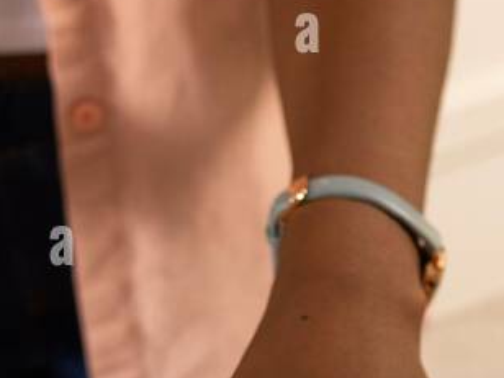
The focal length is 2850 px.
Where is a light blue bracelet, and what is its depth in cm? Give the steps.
Pixel: (364, 197)
Edge pixels: (282, 190), (445, 246)
Size in pixels = √((445 - 282)² + (246 - 190)²) = 172 px
Actual size ≈ 6.8 cm
Depth = focal length × actual size / size in pixels = 2850 × 6.8 / 172 = 112.7 cm
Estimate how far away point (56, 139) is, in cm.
132.8
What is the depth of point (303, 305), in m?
1.072
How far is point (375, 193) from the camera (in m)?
1.113
